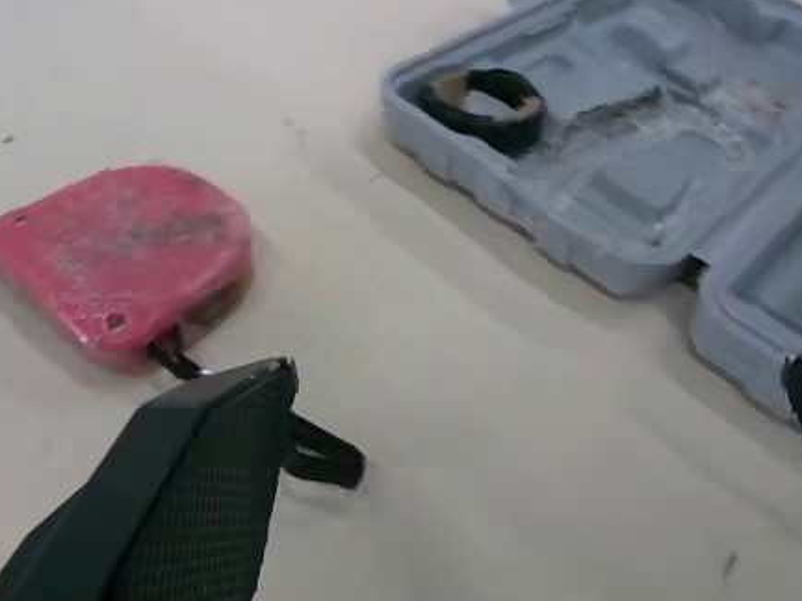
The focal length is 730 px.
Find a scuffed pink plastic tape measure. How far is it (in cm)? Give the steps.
Location: (108, 255)
Opposite edges: (50, 195), (219, 320)
Apparent size = √((219 − 50)² + (320 − 195)²) = 210 px
True size ≈ 5.6 cm
Depth = focal length × true size ÷ apparent size = 730 × 5.6 ÷ 210 = 19.5 cm
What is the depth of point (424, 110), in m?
0.247
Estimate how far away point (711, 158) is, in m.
0.263
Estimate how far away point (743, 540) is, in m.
0.175
